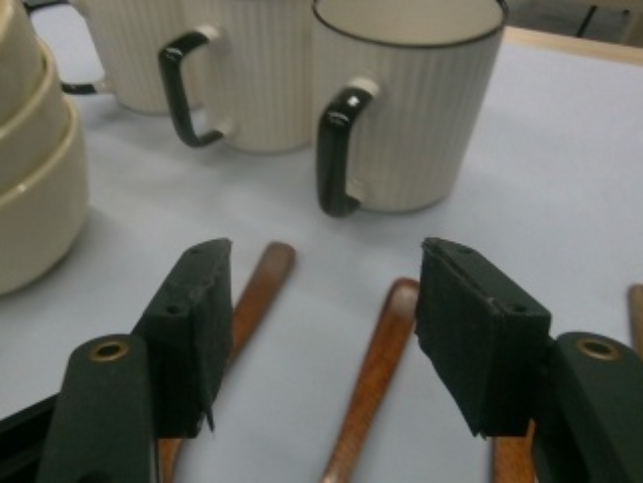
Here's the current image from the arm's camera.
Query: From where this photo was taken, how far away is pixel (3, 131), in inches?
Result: About 5.7 in from the camera.
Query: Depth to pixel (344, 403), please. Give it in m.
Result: Maybe 0.173 m.
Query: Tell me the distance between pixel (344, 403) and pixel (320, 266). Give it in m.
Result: That's roughly 0.070 m.
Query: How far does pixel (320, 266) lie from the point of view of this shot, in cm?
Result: Roughly 21.9 cm from the viewpoint.
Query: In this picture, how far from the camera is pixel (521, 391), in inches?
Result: 3.0 in.
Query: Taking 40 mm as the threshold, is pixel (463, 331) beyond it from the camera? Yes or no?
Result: Yes
